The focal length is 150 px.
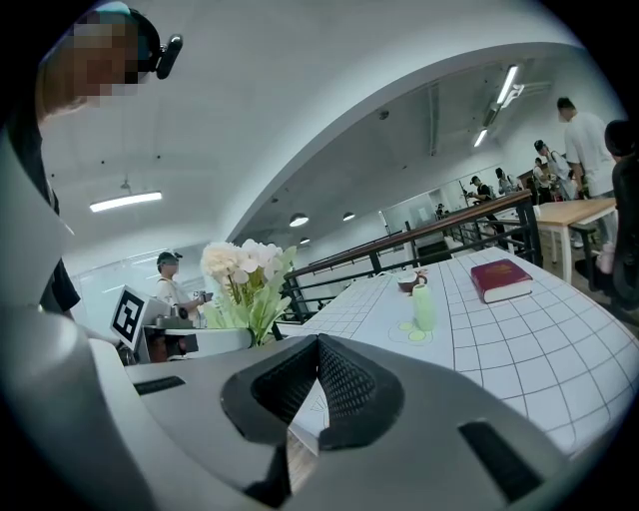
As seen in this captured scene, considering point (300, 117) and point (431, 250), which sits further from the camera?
point (431, 250)

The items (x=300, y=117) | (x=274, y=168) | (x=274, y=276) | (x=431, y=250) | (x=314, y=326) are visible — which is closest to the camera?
(x=274, y=276)

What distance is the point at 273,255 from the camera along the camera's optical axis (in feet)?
0.616

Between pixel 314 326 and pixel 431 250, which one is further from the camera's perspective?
pixel 431 250

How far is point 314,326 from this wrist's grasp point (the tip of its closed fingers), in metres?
0.599

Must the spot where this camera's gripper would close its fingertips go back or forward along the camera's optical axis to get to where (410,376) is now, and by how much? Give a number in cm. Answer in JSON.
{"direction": "back", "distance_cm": 5.9}

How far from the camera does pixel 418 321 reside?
351 mm

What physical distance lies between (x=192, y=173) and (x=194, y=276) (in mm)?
2153

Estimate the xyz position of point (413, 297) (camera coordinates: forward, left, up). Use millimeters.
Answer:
(358, -251, -108)

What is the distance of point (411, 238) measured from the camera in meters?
1.016

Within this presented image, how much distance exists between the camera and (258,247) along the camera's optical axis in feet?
0.599

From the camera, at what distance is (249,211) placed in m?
2.210

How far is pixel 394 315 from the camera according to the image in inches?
19.12

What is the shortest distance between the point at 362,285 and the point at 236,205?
97.58 inches

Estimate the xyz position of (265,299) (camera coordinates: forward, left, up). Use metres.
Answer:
(0.168, 0.064, -0.050)

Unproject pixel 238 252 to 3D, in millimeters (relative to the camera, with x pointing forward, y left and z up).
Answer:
(165, 96, 6)

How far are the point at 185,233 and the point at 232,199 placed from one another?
135.5 cm

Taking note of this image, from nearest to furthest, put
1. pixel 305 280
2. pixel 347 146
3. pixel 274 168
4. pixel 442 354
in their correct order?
pixel 442 354, pixel 274 168, pixel 347 146, pixel 305 280

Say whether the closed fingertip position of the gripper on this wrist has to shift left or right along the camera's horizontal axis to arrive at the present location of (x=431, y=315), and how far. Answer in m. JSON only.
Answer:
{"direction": "right", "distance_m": 0.301}

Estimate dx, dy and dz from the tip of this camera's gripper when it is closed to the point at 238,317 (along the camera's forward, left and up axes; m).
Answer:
(0.052, 0.088, -0.018)

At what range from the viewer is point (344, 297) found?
89.4cm

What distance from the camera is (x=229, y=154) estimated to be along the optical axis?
2100mm

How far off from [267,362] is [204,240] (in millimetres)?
3819

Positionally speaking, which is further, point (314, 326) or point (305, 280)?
point (305, 280)

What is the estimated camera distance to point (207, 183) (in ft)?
8.329

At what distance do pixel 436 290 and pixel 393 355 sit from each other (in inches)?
24.42

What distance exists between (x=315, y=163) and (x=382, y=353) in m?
3.846
